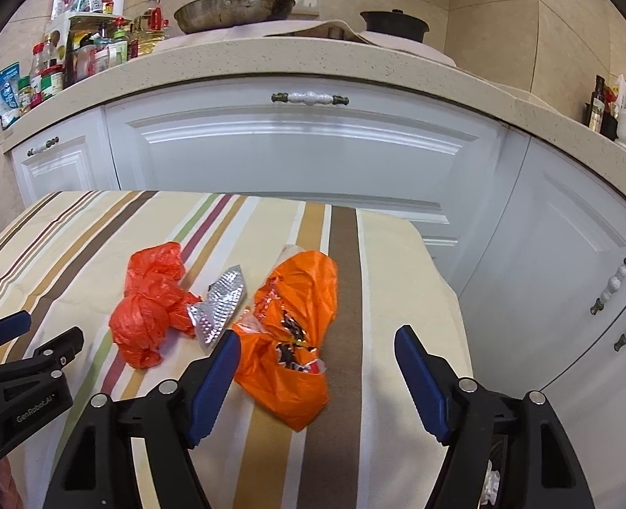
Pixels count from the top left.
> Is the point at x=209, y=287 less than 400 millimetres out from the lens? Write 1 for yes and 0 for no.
1
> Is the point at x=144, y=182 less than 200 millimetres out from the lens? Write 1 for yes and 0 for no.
0
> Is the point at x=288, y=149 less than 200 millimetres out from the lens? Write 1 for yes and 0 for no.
0
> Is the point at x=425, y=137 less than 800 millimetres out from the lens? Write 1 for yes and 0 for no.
1
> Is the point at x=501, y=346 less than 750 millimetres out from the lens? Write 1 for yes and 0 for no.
1
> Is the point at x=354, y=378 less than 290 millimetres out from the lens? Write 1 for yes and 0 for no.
1
